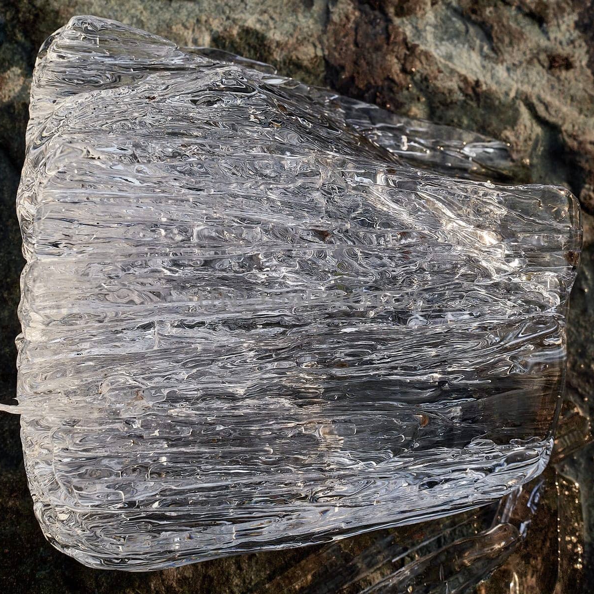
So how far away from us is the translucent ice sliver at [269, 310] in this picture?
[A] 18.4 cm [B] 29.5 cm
A
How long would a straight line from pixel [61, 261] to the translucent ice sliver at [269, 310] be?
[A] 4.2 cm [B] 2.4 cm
A
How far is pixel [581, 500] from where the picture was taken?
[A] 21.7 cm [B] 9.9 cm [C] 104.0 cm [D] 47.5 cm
A
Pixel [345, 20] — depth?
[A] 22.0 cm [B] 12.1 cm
A
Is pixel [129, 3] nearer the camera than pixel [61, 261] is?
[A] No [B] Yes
A
